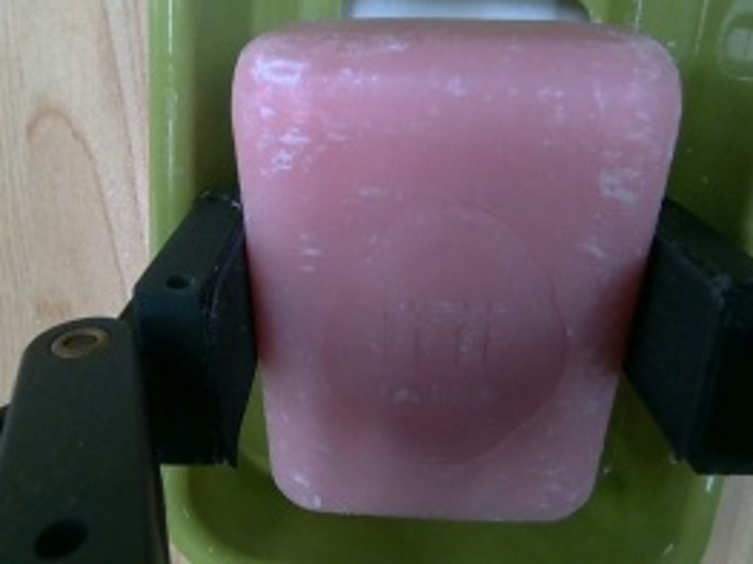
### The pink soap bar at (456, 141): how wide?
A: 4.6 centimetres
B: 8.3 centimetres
A

